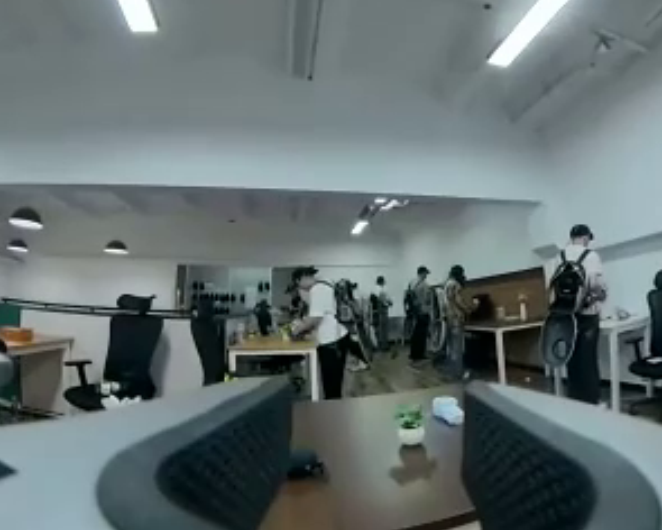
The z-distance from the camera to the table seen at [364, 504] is 0.53m.
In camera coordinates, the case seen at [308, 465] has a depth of 0.64m.
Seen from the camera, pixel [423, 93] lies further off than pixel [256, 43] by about 0.47m.
